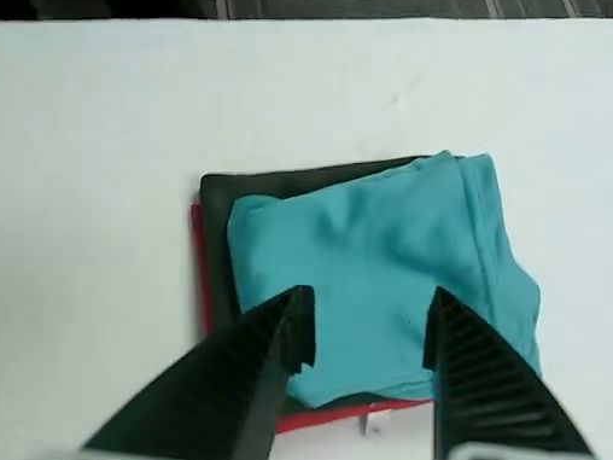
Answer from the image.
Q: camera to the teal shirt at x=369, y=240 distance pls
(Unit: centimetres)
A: I'd say 29.7 centimetres.
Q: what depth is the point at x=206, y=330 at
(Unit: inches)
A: The camera is 12.9 inches from the point at x=206, y=330.
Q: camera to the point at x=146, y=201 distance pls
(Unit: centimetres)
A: It's about 36.0 centimetres away.
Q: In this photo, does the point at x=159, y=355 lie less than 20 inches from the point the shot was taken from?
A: Yep
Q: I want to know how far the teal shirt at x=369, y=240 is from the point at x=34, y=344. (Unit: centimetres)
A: Approximately 20.1 centimetres.
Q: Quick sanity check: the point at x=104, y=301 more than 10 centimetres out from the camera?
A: Yep
